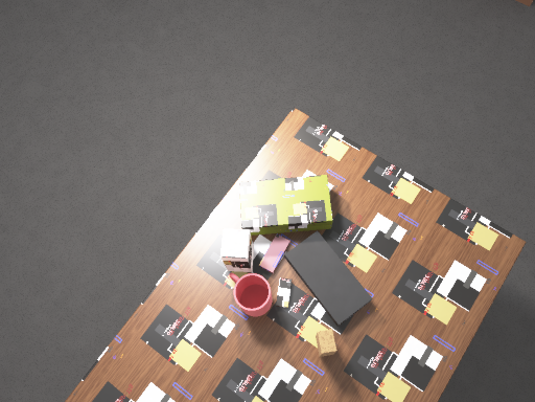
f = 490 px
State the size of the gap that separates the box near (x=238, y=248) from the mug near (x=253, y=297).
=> 17 mm
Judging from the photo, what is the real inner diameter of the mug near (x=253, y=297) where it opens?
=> 71 mm
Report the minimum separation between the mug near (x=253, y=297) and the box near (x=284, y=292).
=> 10 mm
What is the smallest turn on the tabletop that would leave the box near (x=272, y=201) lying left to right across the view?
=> 4°
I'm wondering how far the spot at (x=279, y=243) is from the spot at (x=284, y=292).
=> 118 mm
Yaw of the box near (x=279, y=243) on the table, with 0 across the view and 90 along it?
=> 61°
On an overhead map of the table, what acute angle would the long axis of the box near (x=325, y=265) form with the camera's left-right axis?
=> 54°
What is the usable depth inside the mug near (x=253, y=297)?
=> 93 mm
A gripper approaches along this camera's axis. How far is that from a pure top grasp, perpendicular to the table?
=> 21°
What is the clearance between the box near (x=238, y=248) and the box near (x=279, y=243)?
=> 15 mm
